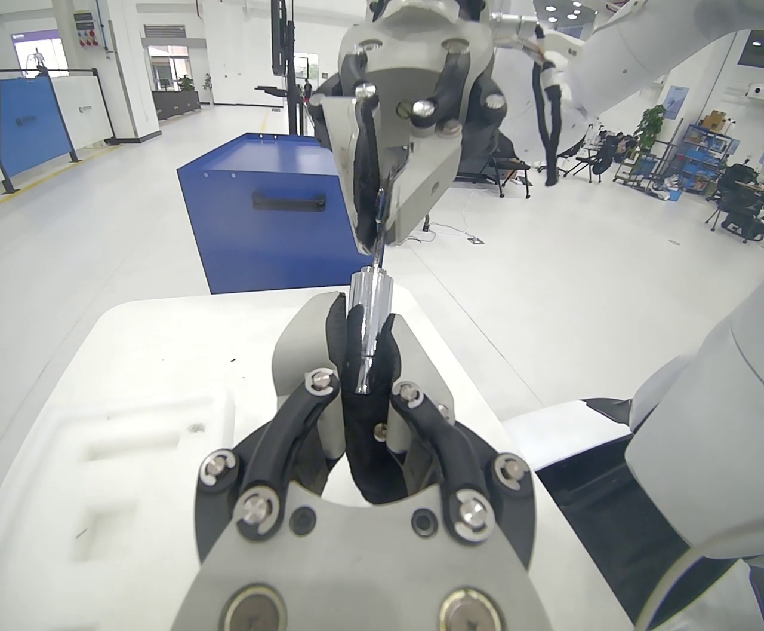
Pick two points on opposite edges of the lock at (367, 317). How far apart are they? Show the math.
Real size ≈ 5.2 cm
Edges: (361, 393), (372, 264)
Apparent size = √((372 - 361)² + (393 - 264)²) = 129 px
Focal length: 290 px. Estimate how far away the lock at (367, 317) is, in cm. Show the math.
Depth = focal length × real size / apparent size = 290 × 5.2 / 129 = 11.7 cm
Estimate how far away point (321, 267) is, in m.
0.651
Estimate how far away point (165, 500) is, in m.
0.254
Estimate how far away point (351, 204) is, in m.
0.106
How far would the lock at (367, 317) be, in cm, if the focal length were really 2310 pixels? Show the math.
Depth = focal length × real size / apparent size = 2310 × 5.2 / 129 = 93.1 cm
